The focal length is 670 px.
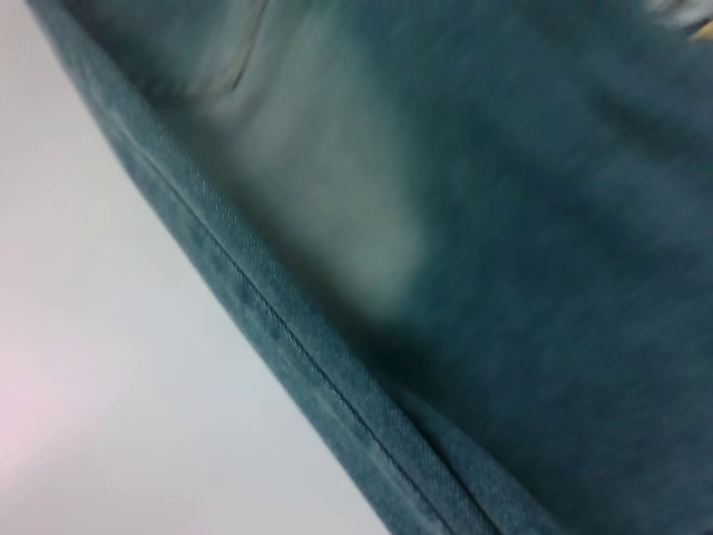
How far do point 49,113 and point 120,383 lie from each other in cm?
13.9

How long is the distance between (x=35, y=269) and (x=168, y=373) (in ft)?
0.281

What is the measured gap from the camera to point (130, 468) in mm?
265

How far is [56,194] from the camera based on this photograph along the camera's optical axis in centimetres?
30.9

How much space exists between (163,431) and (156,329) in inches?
1.62

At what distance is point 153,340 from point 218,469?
6.0 cm

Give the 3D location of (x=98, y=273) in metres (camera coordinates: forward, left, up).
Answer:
(0.292, 0.114, -0.002)

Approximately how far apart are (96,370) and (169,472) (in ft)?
0.180

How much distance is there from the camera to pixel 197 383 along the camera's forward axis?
0.872 feet

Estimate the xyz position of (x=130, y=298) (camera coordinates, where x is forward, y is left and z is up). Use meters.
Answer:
(0.284, 0.098, -0.012)

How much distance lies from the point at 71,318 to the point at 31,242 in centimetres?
4.4

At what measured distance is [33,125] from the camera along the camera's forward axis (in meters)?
0.323

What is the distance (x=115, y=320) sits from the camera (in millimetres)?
284

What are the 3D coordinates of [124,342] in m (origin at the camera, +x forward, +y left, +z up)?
(0.280, 0.099, -0.030)

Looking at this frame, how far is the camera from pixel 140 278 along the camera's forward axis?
0.936 feet

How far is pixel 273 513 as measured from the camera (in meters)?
0.245

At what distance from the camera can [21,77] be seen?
333 mm

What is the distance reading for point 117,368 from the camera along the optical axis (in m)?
0.278
